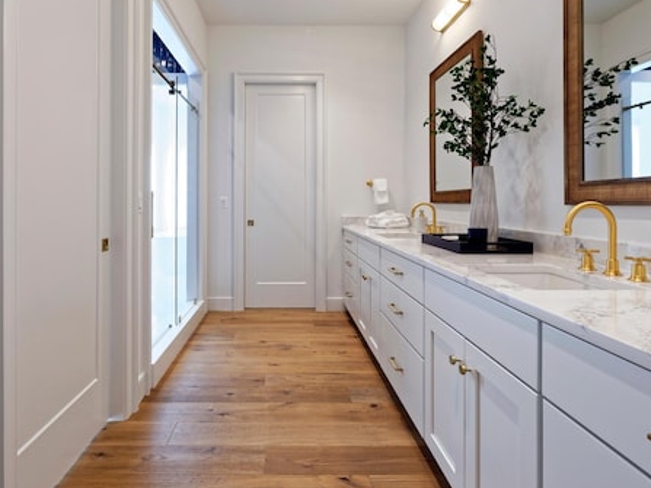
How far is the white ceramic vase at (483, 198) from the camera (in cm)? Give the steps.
Edge pixels: (488, 165), (488, 241)
Actual span ≈ 35.5 cm
Span in the image = 241 - 165 = 76 px
Focal length ≈ 400 px
Distance from the camera = focal length * actual span / span in the image = 400 * 35.5 / 76 = 186.8 cm
